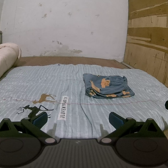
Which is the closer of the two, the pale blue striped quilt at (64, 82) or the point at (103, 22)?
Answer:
The pale blue striped quilt at (64, 82).
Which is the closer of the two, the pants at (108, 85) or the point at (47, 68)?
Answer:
The pants at (108, 85).
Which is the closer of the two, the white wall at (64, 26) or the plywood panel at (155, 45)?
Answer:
The plywood panel.
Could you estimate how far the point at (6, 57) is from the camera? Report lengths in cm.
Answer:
52.9 cm.
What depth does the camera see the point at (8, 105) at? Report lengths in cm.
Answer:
25.5 cm.
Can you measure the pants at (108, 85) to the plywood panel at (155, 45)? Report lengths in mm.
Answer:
920 mm.
